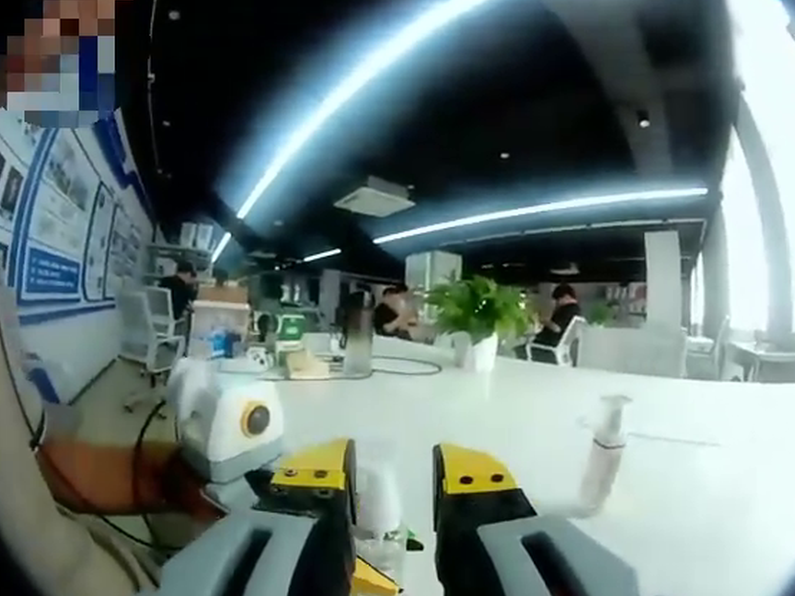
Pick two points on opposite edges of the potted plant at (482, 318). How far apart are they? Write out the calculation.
True size ~ 24.8 cm
Opposite edges: (452, 333), (521, 300)
Size in pixels = sqrt((521 - 452)**2 + (333 - 300)**2) = 76 px
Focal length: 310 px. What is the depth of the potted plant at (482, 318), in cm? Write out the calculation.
Distance = focal length * true size / size in pixels = 310 * 24.8 / 76 = 101.2 cm
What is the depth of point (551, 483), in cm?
27.9
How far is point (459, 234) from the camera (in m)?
5.194
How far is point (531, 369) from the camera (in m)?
1.040
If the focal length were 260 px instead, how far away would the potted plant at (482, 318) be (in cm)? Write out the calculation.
Distance = focal length * true size / size in pixels = 260 * 24.8 / 76 = 84.8 cm
